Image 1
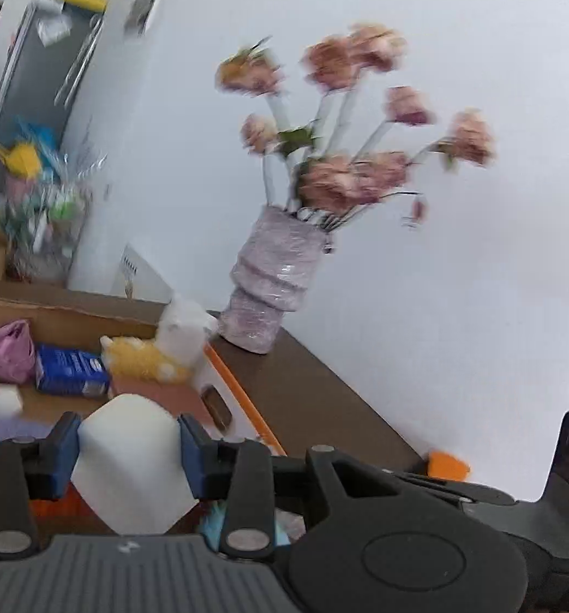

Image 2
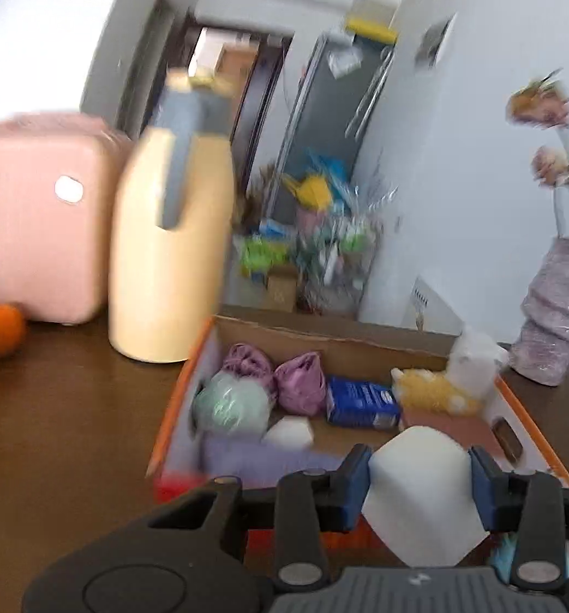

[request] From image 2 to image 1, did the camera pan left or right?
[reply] right
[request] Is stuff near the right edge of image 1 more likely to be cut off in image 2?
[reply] yes
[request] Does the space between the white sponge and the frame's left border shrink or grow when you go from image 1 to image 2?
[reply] grow
